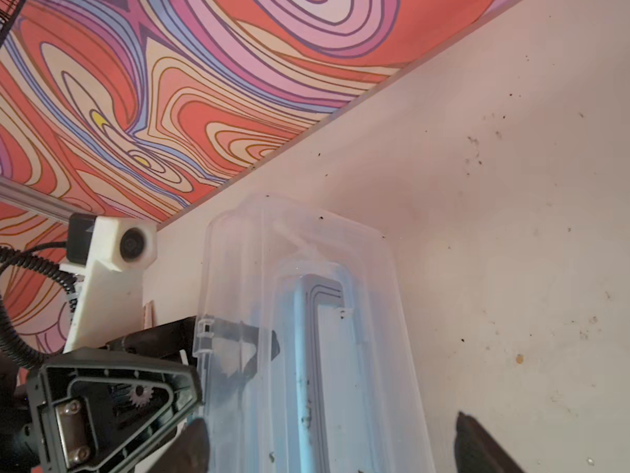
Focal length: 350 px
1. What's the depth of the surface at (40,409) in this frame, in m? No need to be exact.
~0.18 m.
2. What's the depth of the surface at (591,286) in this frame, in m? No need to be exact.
~0.28 m.
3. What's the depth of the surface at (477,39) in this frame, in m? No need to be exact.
~0.45 m.
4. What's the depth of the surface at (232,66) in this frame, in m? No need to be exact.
~0.55 m.
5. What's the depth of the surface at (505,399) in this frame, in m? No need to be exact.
~0.30 m.
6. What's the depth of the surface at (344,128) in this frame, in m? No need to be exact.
~0.56 m.
